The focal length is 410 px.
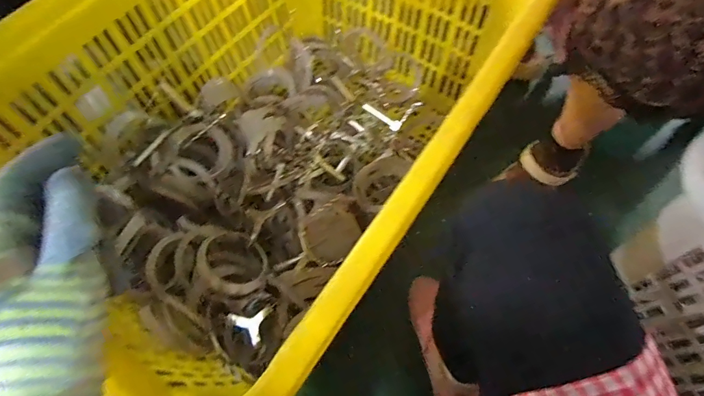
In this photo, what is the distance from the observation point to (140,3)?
68.3 centimetres

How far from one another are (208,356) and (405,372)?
342 millimetres

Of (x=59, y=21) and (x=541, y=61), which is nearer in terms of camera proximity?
(x=59, y=21)

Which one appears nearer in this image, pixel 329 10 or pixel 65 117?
pixel 65 117

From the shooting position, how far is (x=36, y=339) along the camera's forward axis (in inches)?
7.88

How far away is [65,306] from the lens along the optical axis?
203 millimetres

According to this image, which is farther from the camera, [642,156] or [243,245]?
[642,156]

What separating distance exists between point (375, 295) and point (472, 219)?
0.830 ft

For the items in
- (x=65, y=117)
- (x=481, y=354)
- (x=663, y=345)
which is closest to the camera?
(x=663, y=345)

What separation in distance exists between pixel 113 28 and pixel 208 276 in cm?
42.5

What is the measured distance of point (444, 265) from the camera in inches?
32.90

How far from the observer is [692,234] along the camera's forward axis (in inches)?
17.35

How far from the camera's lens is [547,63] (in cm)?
98.2

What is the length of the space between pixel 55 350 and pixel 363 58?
0.925 metres

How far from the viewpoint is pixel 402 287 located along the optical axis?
32.13 inches

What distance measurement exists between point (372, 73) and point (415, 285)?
53.1cm

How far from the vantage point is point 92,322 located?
0.696 ft

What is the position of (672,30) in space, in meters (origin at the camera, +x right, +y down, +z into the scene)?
(0.352, -0.184, 0.455)

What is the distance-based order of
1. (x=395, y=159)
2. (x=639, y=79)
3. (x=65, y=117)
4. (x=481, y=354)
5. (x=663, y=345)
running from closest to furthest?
(x=639, y=79), (x=663, y=345), (x=65, y=117), (x=481, y=354), (x=395, y=159)

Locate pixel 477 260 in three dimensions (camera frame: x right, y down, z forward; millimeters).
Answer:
(252, 125, 830)

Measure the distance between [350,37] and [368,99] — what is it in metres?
0.156

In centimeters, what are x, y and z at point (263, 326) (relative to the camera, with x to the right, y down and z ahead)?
(-14.4, 20.9, 67.4)

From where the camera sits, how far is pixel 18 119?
1.977 feet
